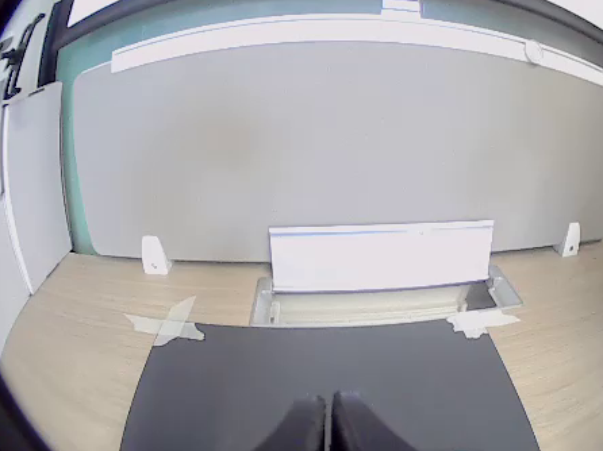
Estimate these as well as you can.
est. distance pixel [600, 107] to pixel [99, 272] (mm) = 876
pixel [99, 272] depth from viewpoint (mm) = 537
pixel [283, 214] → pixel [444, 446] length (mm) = 357
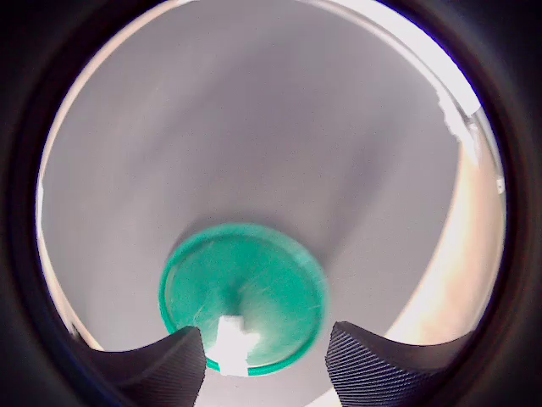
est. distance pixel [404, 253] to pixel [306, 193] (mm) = 71
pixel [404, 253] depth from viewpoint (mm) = 119
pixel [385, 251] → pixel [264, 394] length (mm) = 123
